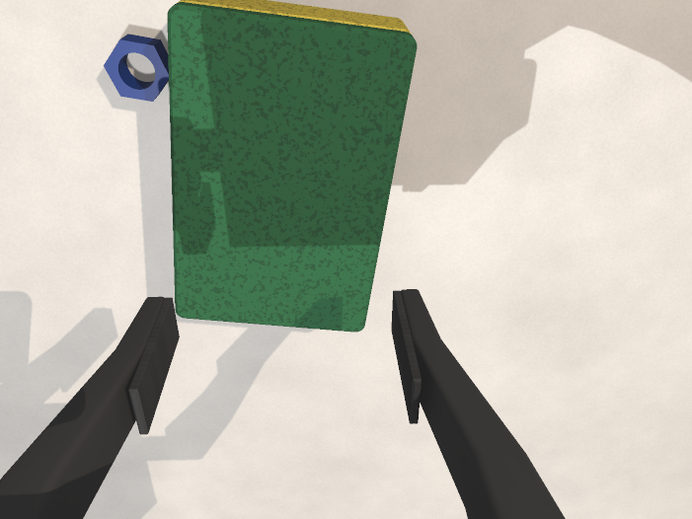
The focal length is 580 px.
Input: What is the Euclidean distance between the nut near column 124, row 75 and the sponge near column 281, row 157? Give it in millimeters.
Output: 54 mm.
Input: Find the distance between the nut near column 124, row 75 and the camera. Give it in millimeters.
Output: 169 mm.
Input: What is the depth value of the sponge near column 281, row 157? Give it in millimeters.
Output: 160 mm.
Input: Tell me which of the spot at pixel column 263, row 509 and the spot at pixel column 22, row 10 sits nearer to the lens.
Output: The spot at pixel column 22, row 10.
Input: The spot at pixel column 441, row 4 or the spot at pixel column 528, row 207, which one's closer?
Output: The spot at pixel column 441, row 4.
Input: Give me the range from the camera to the spot at pixel column 348, row 485. Give it in millimeters.
Output: 278 mm.
Input: What depth would a depth sensor at the camera report for the spot at pixel column 128, row 277? Give it in millimeters.
Output: 212 mm.
Input: Estimate the distance from the camera to the spot at pixel column 233, row 168. Give it in millimeters.
Output: 161 mm.
